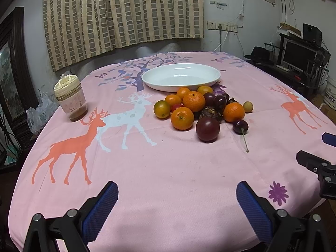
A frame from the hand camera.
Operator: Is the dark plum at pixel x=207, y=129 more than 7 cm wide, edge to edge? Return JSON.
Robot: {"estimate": false}
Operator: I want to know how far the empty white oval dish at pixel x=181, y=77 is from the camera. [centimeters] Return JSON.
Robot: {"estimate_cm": 46.9}
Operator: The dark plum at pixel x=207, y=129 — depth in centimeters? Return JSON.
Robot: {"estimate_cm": 22.9}
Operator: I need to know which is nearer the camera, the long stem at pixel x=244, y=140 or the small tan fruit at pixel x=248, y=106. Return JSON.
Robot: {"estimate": "long stem"}
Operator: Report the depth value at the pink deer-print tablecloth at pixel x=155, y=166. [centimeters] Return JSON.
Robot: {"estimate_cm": 21.2}
